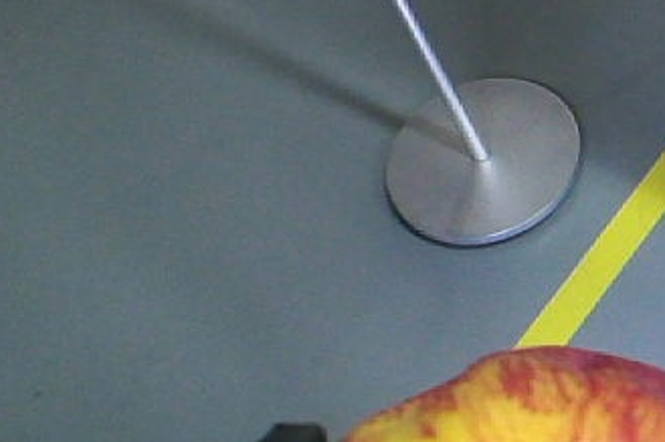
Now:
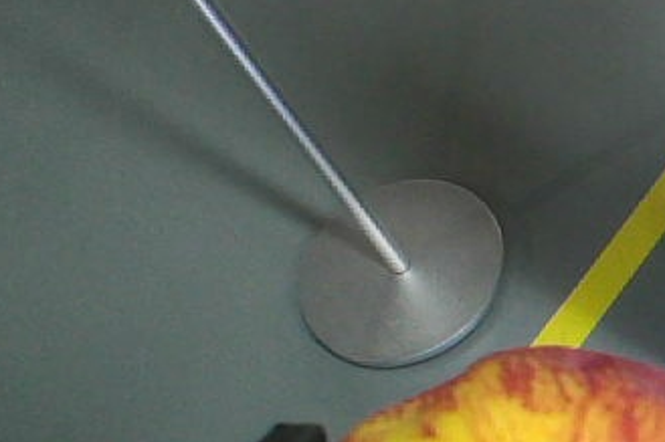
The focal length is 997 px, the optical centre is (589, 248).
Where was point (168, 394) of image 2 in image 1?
[265, 277]
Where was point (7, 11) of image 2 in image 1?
out of view
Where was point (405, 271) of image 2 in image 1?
[486, 159]
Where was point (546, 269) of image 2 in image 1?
[622, 155]
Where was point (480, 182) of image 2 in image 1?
[551, 81]
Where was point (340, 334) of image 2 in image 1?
[429, 216]
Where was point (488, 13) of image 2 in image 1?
out of view
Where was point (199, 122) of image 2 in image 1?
[274, 37]
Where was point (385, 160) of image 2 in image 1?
[458, 65]
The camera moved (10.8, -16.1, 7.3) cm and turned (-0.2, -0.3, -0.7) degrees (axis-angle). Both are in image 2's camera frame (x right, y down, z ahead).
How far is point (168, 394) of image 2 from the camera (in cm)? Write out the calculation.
Same point in image 1: (265, 277)
Lens distortion: small
With the camera's turn undone = (265, 277) rotated by (0.2, 0.3, 0.7) degrees = (270, 270)
Parallax in y = 270 - 394 = -124 px
Pixels from centre = 270 - 248 = 22 px
Depth = (focal length · move down - pixels from centre · move ahead) / parallax = (997 · (-16.1) - 22 · 7.3) / (-124) = (-16051.7 - 160.6) / (-124) = -16212.3 / (-124) = 130.7 cm
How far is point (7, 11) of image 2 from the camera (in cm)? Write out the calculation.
Same point in image 1: out of view, so can't triangulate
Depth ≈ 182.0 cm
